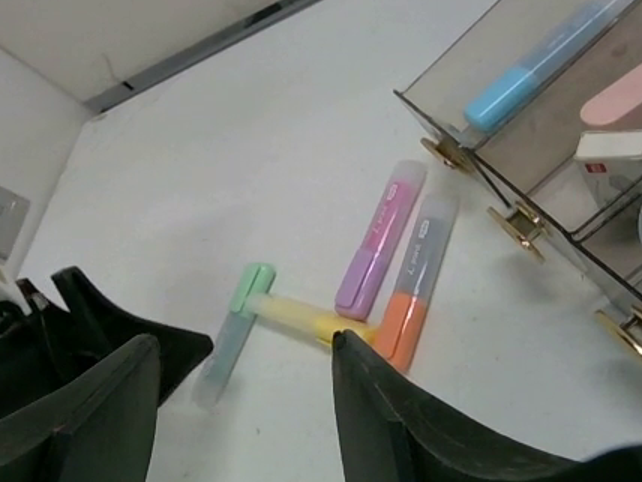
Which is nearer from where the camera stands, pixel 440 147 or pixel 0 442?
pixel 0 442

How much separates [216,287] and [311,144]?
5.76 inches

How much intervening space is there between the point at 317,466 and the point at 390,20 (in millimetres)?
384

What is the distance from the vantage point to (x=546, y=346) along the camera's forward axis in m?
0.307

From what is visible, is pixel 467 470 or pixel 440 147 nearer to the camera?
pixel 467 470

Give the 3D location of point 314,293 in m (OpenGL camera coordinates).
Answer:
(-0.005, -0.038, -0.424)

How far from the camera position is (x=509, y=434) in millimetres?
296

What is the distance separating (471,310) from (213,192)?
1.025 feet

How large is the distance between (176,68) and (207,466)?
565 millimetres

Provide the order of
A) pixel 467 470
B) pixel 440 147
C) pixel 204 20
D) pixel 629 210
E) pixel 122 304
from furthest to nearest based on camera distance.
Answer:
pixel 204 20 → pixel 122 304 → pixel 440 147 → pixel 629 210 → pixel 467 470

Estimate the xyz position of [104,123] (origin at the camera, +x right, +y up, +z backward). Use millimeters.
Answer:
(-321, 173, -859)

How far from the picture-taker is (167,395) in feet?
1.206

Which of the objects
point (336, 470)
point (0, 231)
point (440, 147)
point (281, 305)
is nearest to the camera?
point (0, 231)

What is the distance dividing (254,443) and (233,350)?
7.7 cm

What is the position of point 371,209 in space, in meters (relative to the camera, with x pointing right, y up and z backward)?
(0.035, 0.022, -0.432)

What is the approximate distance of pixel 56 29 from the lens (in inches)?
31.03

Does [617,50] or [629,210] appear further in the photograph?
[617,50]

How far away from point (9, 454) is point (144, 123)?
0.744 m

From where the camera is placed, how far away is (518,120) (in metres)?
0.323

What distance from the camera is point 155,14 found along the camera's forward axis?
29.36 inches

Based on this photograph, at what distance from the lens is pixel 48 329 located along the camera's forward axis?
1.055 feet

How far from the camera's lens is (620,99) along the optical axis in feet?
1.011

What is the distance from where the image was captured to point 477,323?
336 millimetres
